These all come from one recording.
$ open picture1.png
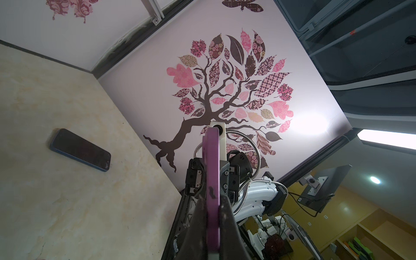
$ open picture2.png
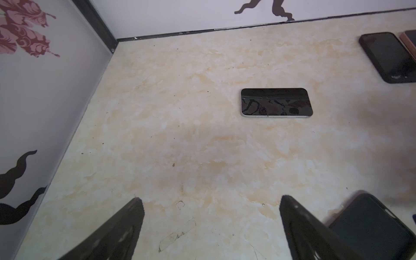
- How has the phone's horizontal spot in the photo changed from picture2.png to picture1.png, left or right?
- left
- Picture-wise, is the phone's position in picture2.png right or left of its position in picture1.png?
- right
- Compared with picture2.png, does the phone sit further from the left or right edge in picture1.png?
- right
